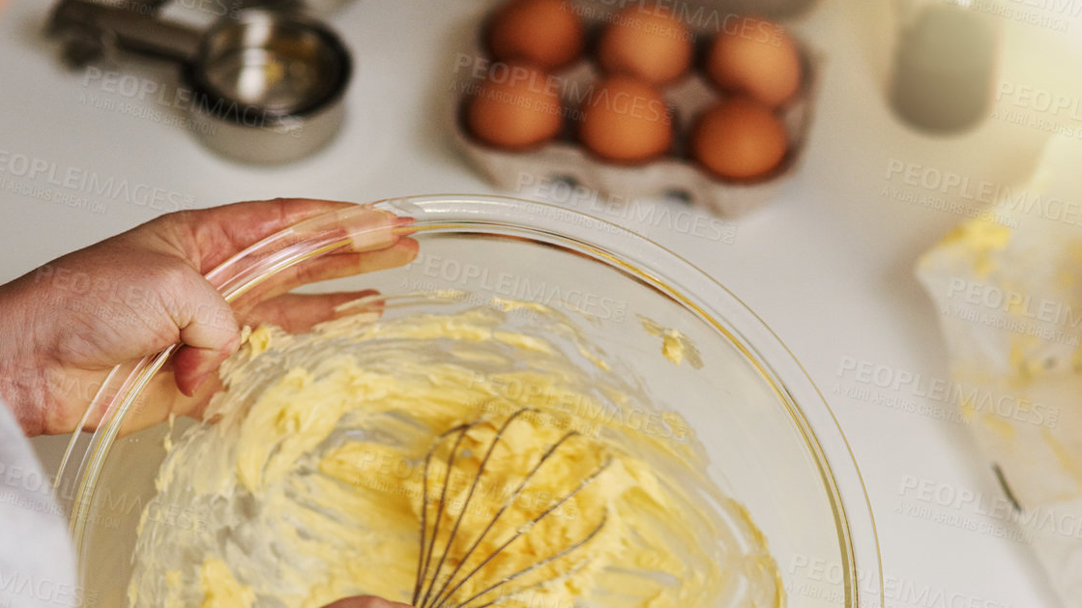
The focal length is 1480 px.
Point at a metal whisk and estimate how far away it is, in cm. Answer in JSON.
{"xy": [483, 543], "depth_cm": 56.9}
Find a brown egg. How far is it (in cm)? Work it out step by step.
Position in the image: (738, 140)
Endpoints: (690, 140), (788, 140)
Size in the image = 788 - 690 = 98 px
Actual size: about 3.9 cm
Distance from the camera = focal length * actual size / size in the image = 1480 * 3.9 / 98 = 58.9 cm
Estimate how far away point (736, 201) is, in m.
0.609
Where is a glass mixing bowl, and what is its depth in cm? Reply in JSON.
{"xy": [741, 458], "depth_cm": 54.1}
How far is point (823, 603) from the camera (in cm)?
51.8
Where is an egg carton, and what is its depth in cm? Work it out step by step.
Position in the image: (632, 175)
Endpoints: (454, 131), (803, 148)
Size in the image = sqrt((803 - 454)^2 + (148 - 131)^2) = 349 px
Actual size: about 14.4 cm
Distance from the camera = focal length * actual size / size in the image = 1480 * 14.4 / 349 = 61.1 cm
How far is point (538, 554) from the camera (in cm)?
57.1
